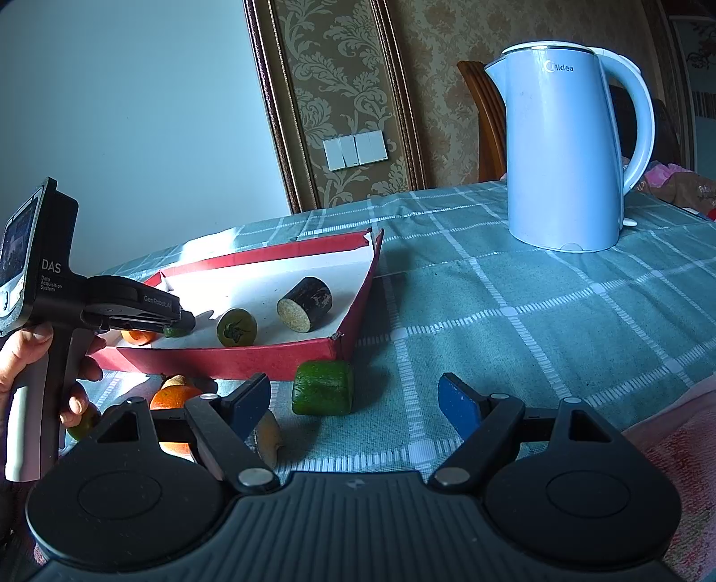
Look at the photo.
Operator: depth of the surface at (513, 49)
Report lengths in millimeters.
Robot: The camera is separated from the surface at (513, 49) by 252mm.
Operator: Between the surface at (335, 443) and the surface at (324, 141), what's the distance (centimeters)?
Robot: Taking depth into account, the surface at (335, 443) and the surface at (324, 141) are 84.2cm apart.
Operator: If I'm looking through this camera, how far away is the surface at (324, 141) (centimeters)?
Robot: The range from the camera to the surface at (324, 141) is 84.1cm.
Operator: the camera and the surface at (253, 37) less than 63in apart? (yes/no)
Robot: Yes
